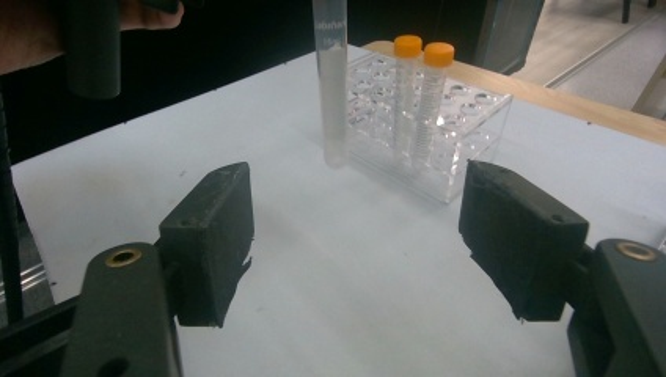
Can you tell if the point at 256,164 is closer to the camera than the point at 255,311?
No
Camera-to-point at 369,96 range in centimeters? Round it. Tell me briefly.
31 centimetres, roughly.
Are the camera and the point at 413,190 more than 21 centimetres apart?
Yes
